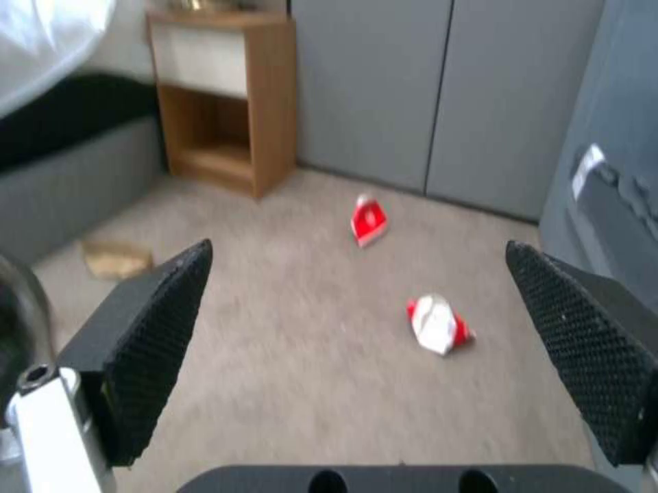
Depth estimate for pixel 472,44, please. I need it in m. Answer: ~1.100 m
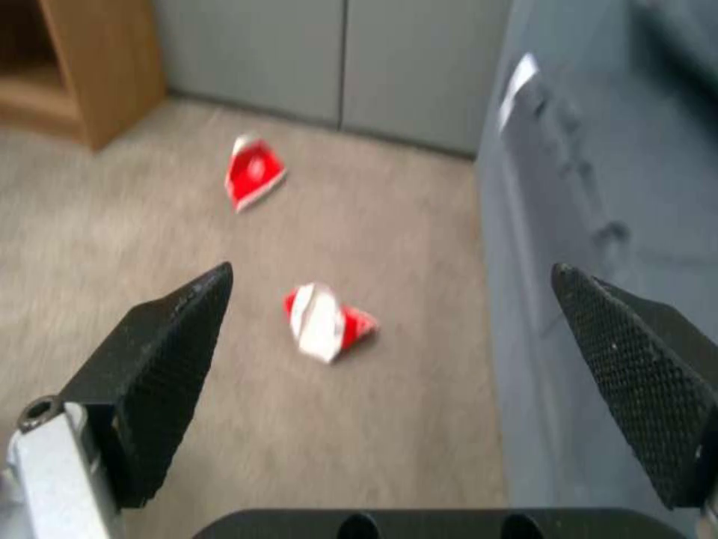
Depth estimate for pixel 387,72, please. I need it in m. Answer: ~1.039 m
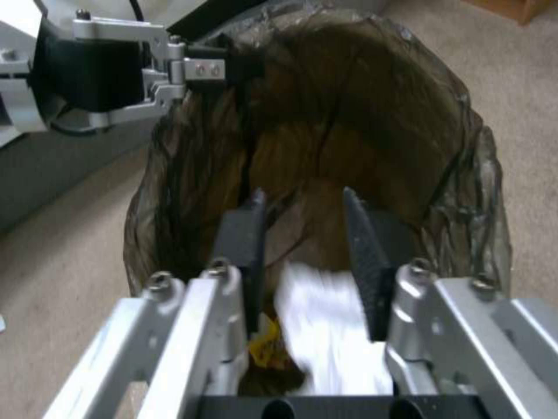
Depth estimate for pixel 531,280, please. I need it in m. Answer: ~0.492 m
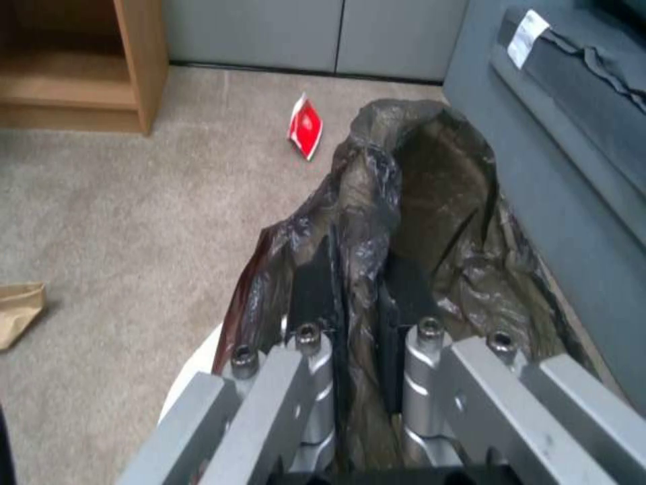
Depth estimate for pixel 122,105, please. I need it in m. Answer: ~0.812 m
